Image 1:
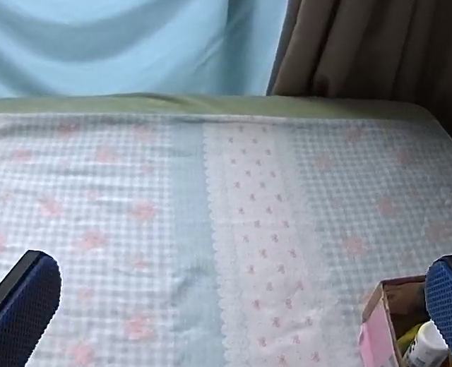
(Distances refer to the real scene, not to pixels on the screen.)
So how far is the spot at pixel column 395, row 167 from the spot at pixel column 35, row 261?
About 860 mm
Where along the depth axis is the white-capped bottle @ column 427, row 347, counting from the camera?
About 450 mm
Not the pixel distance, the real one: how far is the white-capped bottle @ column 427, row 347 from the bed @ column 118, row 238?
About 496 mm
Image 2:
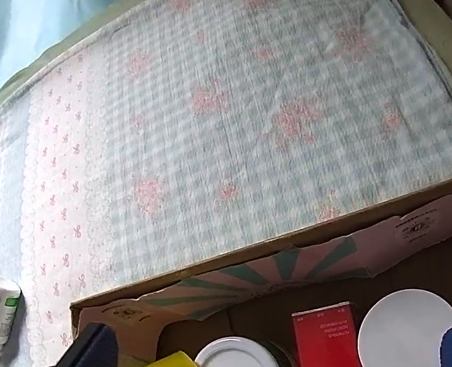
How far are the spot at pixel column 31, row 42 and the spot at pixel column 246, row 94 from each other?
About 793 mm
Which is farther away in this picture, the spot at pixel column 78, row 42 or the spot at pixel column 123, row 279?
The spot at pixel column 78, row 42
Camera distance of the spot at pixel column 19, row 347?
About 430 mm
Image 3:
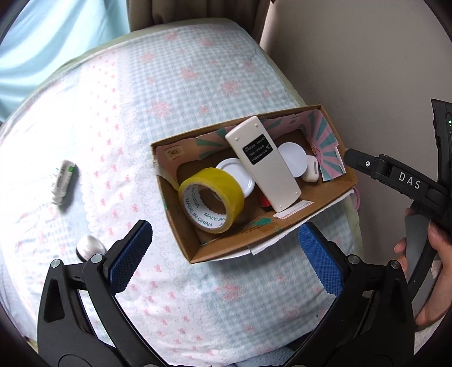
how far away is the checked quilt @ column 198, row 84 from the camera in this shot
About 375 mm
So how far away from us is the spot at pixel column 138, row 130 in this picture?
About 330 mm
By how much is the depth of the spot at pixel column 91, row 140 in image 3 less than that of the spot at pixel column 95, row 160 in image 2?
162 mm
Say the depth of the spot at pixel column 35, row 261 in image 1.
About 103 mm
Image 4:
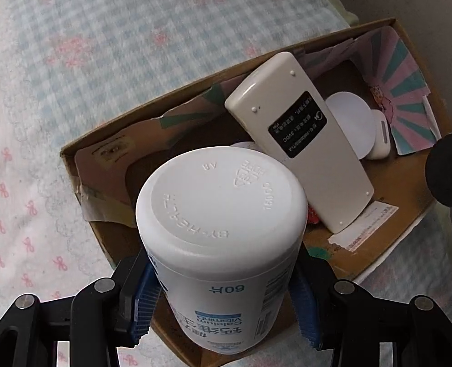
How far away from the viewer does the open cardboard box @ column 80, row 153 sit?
About 157 mm
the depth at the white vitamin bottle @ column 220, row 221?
About 74 mm
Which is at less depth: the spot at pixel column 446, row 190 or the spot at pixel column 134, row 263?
The spot at pixel column 134, row 263
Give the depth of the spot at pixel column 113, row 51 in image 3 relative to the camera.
About 368 mm
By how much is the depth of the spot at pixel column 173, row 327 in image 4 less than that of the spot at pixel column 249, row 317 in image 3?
88 mm
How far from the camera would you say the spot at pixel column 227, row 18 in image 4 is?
About 275 mm
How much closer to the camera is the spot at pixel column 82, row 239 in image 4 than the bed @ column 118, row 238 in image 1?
468 mm
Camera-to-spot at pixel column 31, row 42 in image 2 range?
About 888 mm
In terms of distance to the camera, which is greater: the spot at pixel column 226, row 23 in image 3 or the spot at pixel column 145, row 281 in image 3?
The spot at pixel column 226, row 23 in image 3
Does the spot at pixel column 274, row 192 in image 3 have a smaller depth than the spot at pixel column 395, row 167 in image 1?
Yes
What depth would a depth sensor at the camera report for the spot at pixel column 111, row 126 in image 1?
About 889 mm
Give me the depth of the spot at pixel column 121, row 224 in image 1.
About 726 mm
